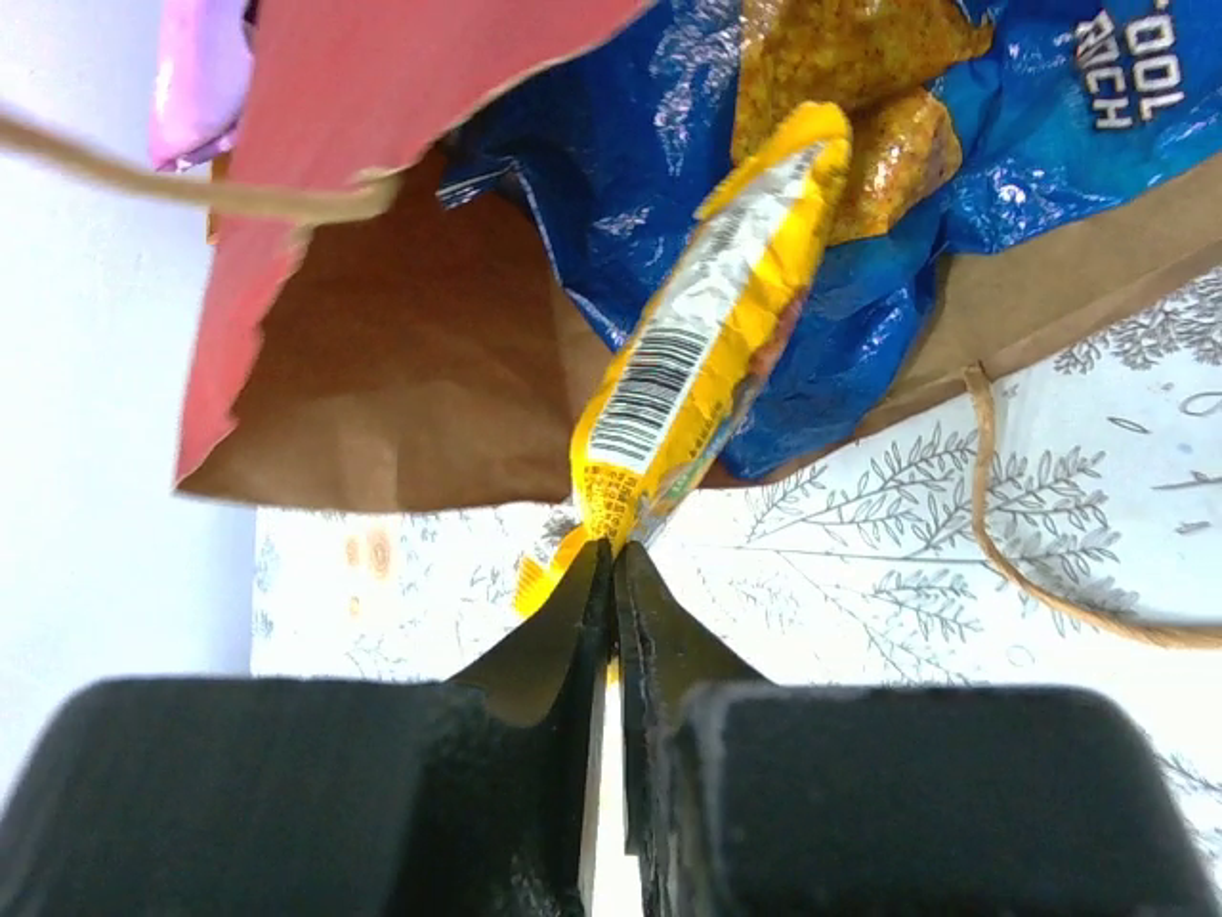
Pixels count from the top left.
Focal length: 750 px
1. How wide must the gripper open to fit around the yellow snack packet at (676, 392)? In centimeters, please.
2.8 centimeters
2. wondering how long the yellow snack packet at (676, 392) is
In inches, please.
3.9 inches
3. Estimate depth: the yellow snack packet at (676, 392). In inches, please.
5.7 inches
